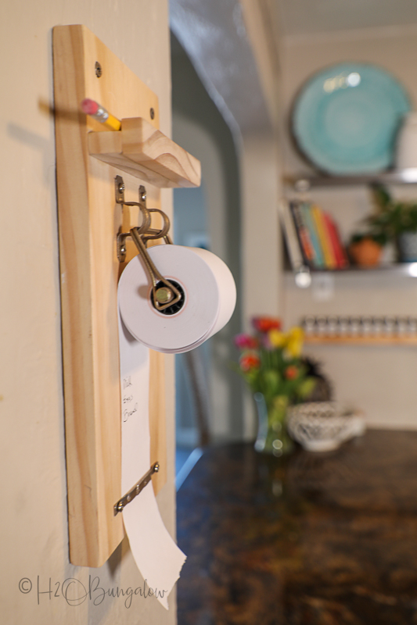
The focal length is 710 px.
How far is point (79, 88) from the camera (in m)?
0.784
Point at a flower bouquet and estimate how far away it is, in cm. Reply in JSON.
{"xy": [274, 378], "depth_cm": 174.0}
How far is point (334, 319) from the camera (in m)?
2.080
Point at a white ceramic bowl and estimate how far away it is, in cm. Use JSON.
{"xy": [321, 426], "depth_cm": 172.1}
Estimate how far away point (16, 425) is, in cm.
76.1
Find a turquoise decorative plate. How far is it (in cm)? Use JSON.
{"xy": [349, 118], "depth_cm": 195.9}
